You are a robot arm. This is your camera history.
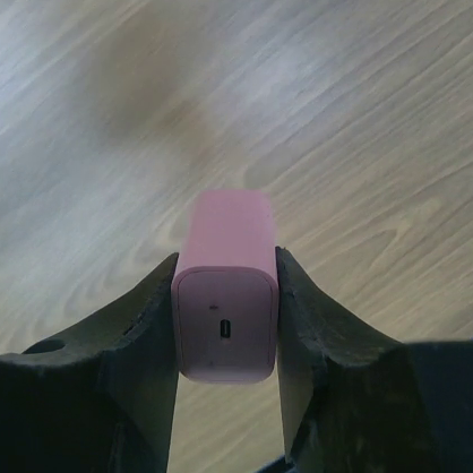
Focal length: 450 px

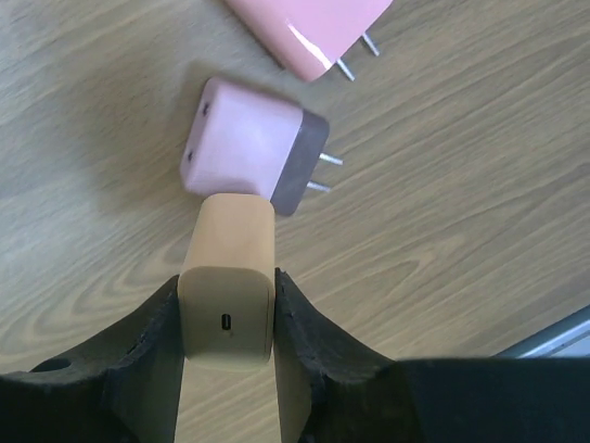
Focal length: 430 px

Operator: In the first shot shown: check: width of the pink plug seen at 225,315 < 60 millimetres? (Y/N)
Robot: Y.
